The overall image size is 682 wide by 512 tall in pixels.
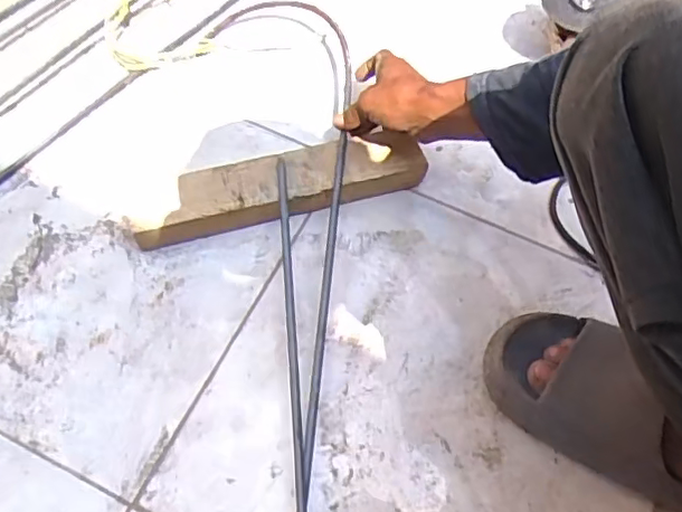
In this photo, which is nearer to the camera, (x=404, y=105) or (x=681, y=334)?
(x=681, y=334)

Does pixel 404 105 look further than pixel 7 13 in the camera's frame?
No

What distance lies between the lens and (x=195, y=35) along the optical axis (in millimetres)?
762

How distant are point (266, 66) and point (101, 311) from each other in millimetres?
385

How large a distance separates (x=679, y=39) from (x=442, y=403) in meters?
0.39

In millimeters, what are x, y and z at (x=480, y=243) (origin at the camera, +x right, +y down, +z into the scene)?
(146, -13, 663)

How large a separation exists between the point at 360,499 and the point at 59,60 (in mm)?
597

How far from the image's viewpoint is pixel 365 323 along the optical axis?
0.61m

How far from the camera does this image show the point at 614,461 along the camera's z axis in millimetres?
533

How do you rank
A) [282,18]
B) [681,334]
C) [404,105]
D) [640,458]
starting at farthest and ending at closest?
[282,18] > [404,105] > [640,458] > [681,334]

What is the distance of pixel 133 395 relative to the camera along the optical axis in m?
0.57

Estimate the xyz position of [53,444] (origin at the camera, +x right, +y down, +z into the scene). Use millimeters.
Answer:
(-248, 162, 543)

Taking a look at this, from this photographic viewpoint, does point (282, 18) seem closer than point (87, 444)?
No

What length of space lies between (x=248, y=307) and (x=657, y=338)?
1.249ft

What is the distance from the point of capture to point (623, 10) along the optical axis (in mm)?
300

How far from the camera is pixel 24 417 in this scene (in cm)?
55.4

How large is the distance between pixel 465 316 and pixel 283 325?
0.18 metres

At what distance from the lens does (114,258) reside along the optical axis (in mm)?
636

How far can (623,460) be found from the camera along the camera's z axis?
529 millimetres

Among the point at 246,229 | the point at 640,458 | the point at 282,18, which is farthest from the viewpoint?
the point at 282,18

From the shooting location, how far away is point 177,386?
57.5 cm

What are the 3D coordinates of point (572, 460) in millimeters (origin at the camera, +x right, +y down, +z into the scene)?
(203, 178, 551)

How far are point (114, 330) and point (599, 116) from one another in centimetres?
46.8
